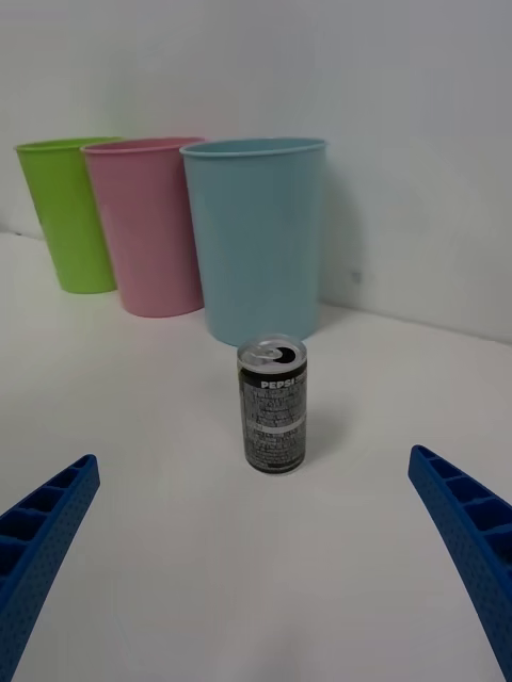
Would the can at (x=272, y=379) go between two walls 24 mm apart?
nope
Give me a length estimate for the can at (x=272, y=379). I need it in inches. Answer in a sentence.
The span of the can at (x=272, y=379) along its longest direction is 4.4 in.
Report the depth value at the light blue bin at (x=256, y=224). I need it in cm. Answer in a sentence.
The distance between the lens and the light blue bin at (x=256, y=224) is 43.9 cm.
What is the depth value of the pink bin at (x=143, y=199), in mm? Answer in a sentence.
In camera coordinates, the pink bin at (x=143, y=199) has a depth of 522 mm.
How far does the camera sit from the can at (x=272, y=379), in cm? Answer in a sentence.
The z-distance from the camera to the can at (x=272, y=379) is 29.3 cm.
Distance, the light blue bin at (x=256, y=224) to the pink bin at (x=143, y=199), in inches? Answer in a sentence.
As the crow flies, the light blue bin at (x=256, y=224) to the pink bin at (x=143, y=199) is 6.8 in.
